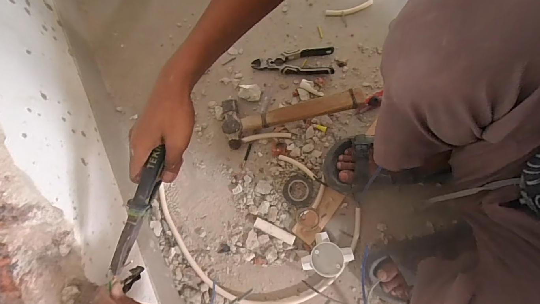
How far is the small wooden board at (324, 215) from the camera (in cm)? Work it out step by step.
Edges: (335, 190), (300, 239)
Real size parallel to the image plane ≈ 12.4 cm
Size in the image = √((335 - 300)² + (239 - 190)²) = 60 px
Focal length ≈ 290 px
Distance = focal length · real size / size in the image = 290 · 12.4 / 60 = 59.9 cm
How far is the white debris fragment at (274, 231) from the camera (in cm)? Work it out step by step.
Edges: (254, 221), (294, 241)
Real size parallel to the image plane ≈ 9.2 cm
Size in the image = √((294 - 254)² + (241 - 221)²) = 45 px
Distance = focal length · real size / size in the image = 290 · 9.2 / 45 = 59.3 cm
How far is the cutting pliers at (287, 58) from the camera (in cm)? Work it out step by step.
Edges: (254, 69), (332, 66)
Real size parallel to the image plane ≈ 18.4 cm
Size in the image = √((332 - 254)² + (69 - 66)²) = 78 px
Distance = focal length · real size / size in the image = 290 · 18.4 / 78 = 68.4 cm
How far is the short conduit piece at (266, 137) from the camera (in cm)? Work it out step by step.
Edges: (240, 139), (291, 134)
Real size parallel to the image plane ≈ 11.3 cm
Size in the image = √((291 - 240)² + (139 - 134)²) = 51 px
Distance = focal length · real size / size in the image = 290 · 11.3 / 51 = 64.3 cm
